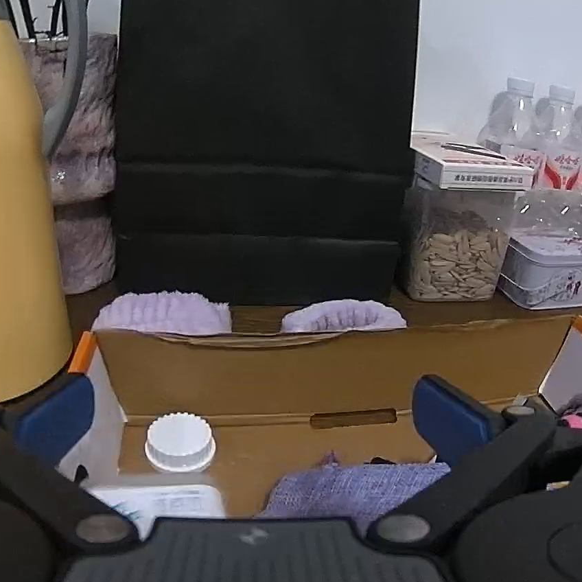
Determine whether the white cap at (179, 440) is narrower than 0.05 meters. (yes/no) yes
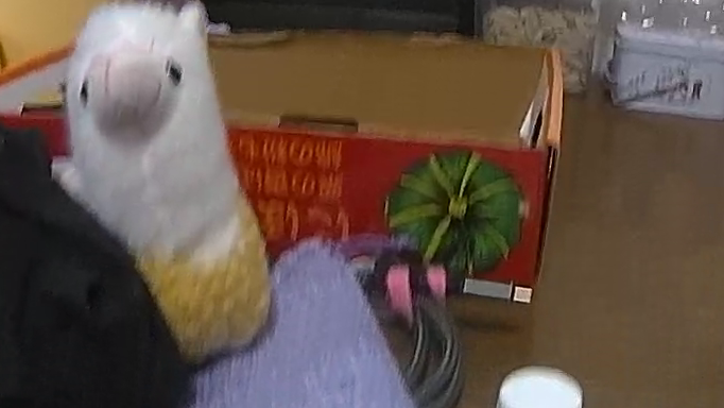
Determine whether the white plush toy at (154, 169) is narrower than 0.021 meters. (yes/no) no
